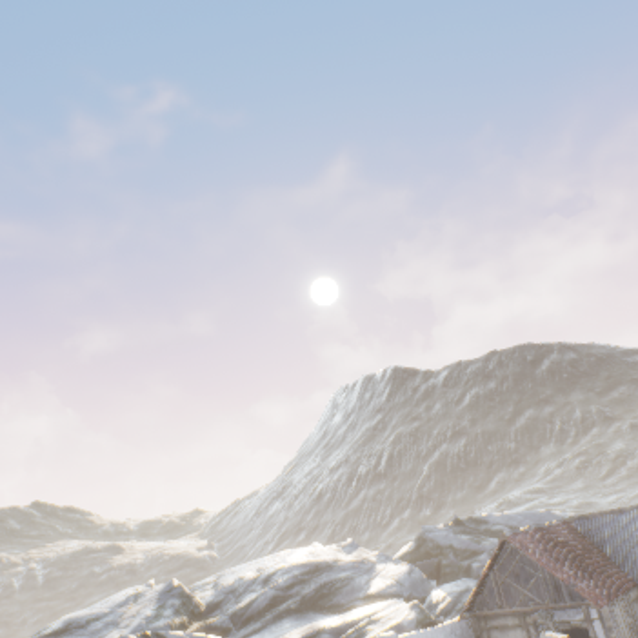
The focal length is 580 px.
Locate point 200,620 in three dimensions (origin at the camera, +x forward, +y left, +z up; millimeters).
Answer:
(35343, 6995, -18373)

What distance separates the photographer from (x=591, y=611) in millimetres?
22439

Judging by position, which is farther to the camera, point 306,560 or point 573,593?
point 306,560

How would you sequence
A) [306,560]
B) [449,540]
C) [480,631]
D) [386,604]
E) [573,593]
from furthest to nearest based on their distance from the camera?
1. [449,540]
2. [306,560]
3. [386,604]
4. [480,631]
5. [573,593]

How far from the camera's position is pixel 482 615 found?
82.4 ft

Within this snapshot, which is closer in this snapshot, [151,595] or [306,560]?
[151,595]

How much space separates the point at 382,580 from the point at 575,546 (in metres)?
14.9

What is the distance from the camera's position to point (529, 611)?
23.9 meters

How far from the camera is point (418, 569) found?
39584 mm

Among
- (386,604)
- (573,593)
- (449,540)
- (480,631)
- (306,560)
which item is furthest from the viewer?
(449,540)

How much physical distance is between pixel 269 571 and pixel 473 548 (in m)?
15.0

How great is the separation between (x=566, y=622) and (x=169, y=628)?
20372mm

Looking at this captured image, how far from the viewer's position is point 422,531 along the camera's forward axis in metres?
45.7

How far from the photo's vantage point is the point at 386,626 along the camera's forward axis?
28.3 m

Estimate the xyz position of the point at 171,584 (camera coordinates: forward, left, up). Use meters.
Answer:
(35.18, 8.69, -16.10)

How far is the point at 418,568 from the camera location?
43.1m

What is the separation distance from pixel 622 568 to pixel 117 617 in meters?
26.6

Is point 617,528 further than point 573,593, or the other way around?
point 617,528

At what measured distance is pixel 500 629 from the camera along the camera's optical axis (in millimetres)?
24558

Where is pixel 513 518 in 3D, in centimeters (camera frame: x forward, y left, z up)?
(4511, -1529, -1592)

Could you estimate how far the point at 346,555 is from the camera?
1654 inches

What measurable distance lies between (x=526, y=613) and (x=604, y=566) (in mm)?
4648

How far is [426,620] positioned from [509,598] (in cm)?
705
